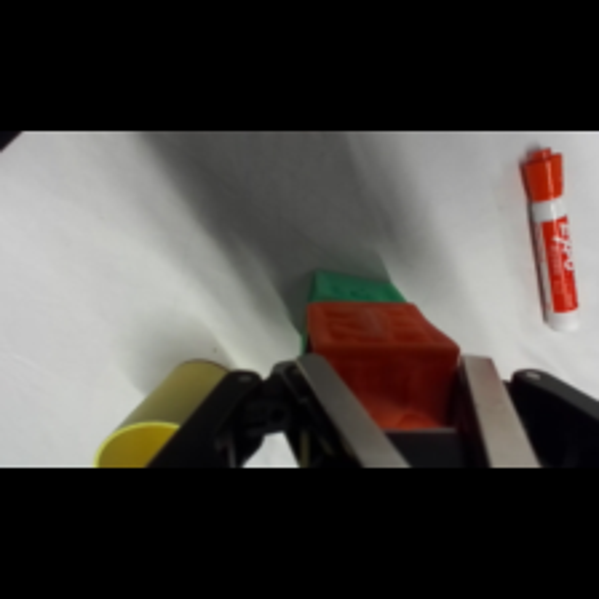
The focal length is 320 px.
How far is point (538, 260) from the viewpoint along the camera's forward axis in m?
0.223

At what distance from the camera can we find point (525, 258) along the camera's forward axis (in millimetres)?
226

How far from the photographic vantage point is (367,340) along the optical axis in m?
0.120

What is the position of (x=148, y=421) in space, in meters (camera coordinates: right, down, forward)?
(-0.082, 0.064, 0.175)

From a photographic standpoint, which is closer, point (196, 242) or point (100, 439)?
point (196, 242)

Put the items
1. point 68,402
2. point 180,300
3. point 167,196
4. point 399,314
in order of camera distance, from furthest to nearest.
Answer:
point 68,402 > point 180,300 > point 167,196 > point 399,314

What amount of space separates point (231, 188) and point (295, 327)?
107mm

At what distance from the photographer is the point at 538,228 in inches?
8.27

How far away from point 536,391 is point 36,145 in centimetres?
29.0

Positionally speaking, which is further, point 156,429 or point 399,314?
point 156,429

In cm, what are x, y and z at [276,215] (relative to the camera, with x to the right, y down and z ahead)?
(-1.6, -5.9, 21.7)

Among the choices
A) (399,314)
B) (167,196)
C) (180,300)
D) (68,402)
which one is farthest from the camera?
(68,402)

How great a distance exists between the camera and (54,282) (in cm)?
23.2

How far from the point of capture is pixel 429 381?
11.7 cm

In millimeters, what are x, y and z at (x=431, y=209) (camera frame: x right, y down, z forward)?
(87, -63, 215)

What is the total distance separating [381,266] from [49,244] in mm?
231

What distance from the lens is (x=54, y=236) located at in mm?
222

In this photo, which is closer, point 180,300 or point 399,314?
point 399,314

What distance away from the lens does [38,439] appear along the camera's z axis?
0.280 metres

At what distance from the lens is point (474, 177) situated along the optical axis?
208mm

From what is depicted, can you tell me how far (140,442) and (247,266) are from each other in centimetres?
14.2

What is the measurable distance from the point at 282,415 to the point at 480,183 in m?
0.196

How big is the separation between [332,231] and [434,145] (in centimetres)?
8.1
